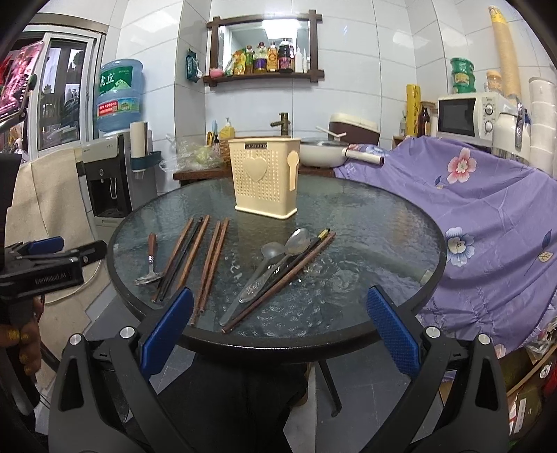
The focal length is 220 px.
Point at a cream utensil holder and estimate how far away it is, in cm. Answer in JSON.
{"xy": [265, 178], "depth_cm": 41.4}
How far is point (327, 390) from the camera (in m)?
0.61
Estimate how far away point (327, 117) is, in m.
1.24
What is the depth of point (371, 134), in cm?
104.7
